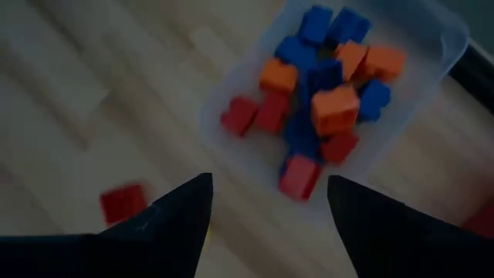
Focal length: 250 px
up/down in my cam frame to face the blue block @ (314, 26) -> Direction: up.
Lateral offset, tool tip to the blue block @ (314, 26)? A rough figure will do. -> It's 2 inches to the right.
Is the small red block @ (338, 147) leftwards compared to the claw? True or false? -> False.
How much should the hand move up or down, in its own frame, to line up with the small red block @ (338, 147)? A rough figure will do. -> Go 1 inch down.
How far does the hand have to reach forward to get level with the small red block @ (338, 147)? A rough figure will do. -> Approx. 4 inches.
